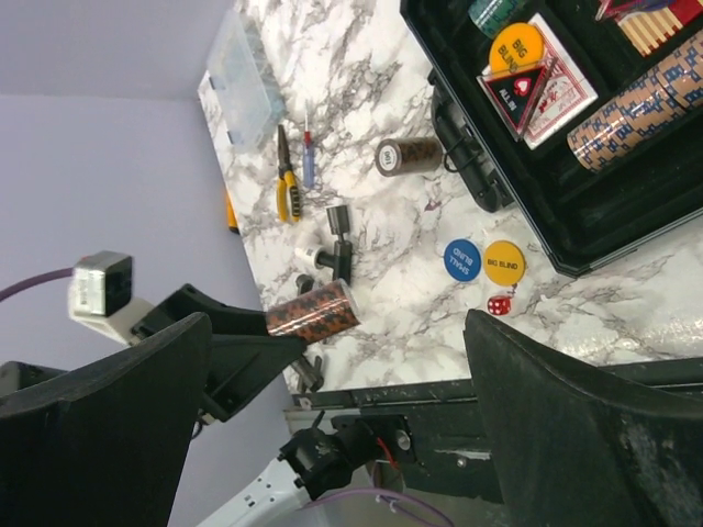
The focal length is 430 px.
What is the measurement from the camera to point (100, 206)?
83.6 centimetres

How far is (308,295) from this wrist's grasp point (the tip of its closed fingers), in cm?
19.1

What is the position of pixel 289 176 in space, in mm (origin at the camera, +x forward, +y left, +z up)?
(719, 109, 151)

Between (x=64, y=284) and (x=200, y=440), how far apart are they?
380 millimetres

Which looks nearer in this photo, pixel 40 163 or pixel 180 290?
pixel 180 290

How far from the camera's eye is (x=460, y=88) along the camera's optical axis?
39.8cm

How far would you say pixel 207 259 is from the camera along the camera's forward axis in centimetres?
93.0

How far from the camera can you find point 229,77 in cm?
77.5

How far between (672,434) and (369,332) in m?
0.60

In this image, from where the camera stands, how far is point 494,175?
382mm

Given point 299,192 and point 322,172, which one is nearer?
point 322,172

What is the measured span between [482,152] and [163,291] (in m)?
0.69

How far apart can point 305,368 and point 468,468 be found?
0.35m

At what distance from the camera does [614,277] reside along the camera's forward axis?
36.8cm

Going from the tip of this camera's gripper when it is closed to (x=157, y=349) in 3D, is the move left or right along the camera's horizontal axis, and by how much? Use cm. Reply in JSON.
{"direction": "left", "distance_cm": 4.4}

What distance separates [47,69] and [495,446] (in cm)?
98.2

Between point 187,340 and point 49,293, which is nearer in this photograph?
point 187,340

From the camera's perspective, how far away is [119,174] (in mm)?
875

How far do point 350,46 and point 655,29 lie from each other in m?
0.37

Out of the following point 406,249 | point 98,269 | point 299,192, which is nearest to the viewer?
point 98,269

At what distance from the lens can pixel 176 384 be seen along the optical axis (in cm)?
11.8

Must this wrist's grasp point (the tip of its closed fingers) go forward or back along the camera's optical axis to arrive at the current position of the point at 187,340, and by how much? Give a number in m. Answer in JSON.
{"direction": "back", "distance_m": 0.023}

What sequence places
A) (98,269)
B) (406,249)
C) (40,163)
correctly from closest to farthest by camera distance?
(98,269) → (406,249) → (40,163)

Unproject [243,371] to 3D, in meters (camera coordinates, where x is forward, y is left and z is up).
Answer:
(0.328, 0.085, -0.080)

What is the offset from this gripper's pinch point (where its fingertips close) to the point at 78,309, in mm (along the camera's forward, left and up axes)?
(159, 194, -11)

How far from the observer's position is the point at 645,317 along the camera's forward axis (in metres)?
0.36

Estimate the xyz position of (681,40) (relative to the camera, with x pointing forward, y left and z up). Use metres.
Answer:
(0.283, -0.217, 0.150)
